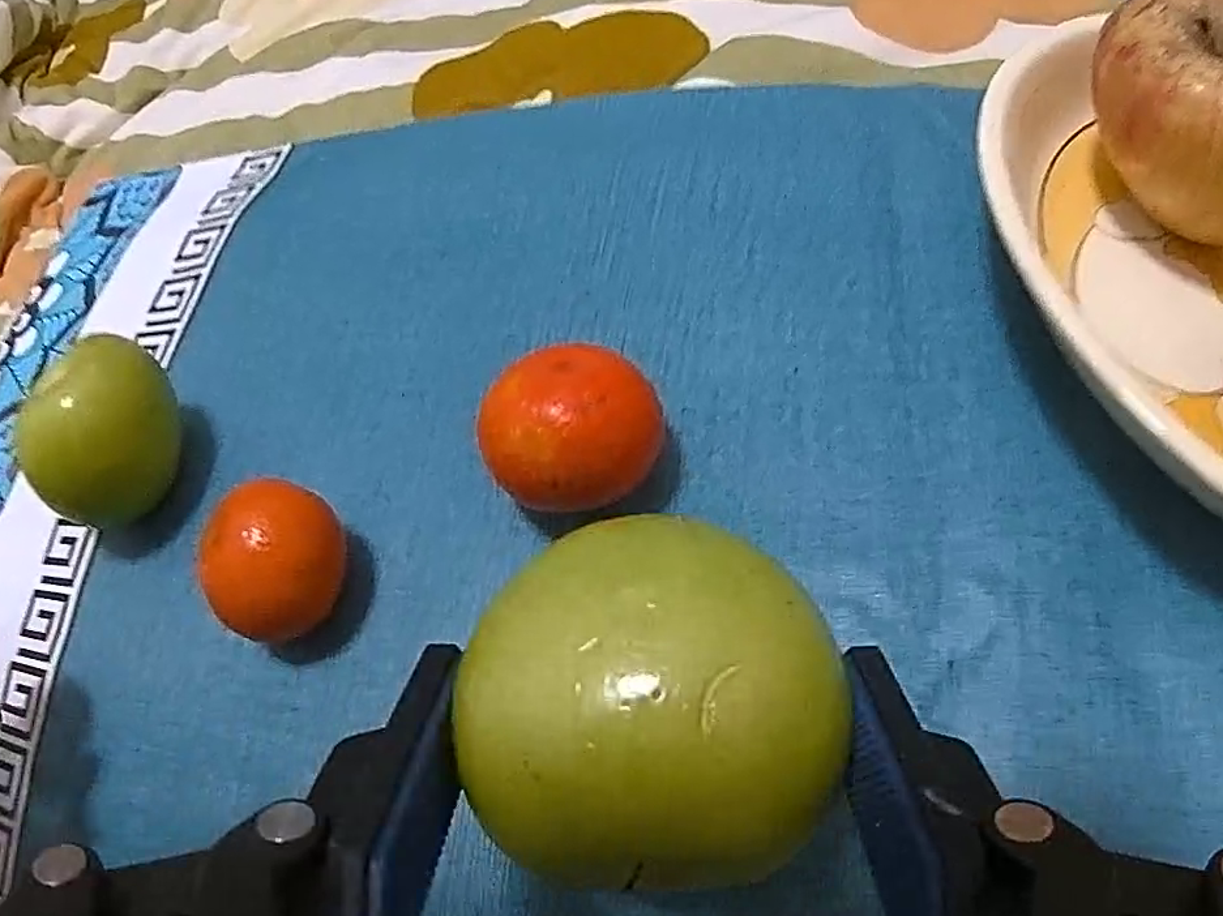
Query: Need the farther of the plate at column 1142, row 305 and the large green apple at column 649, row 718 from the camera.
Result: The plate.
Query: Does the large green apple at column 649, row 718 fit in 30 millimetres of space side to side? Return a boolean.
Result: False
